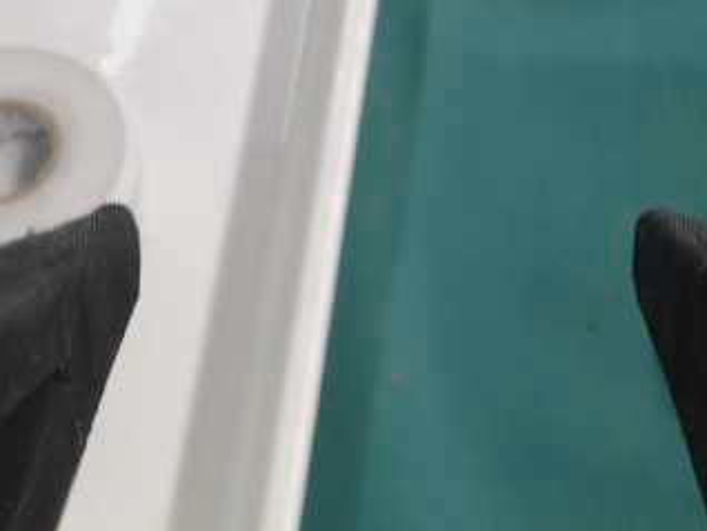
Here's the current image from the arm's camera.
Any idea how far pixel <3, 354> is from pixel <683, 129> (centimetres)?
Approximately 36.4 centimetres.

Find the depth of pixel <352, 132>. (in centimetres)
Depth: 41.3 centimetres.

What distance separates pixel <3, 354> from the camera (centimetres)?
Somewhere near 12.2 centimetres.

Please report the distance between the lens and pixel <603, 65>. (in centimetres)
The depth is 46.7 centimetres.

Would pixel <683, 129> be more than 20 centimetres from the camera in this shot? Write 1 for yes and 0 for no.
1

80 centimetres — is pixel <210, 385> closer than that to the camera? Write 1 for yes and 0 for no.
1

